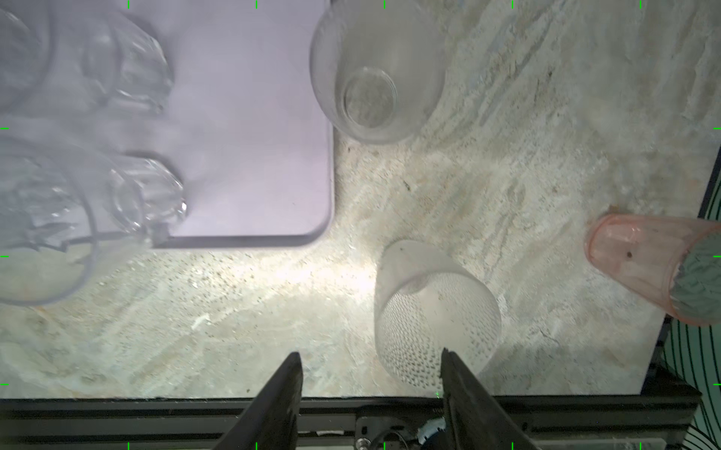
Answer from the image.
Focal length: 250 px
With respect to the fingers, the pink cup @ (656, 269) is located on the right.
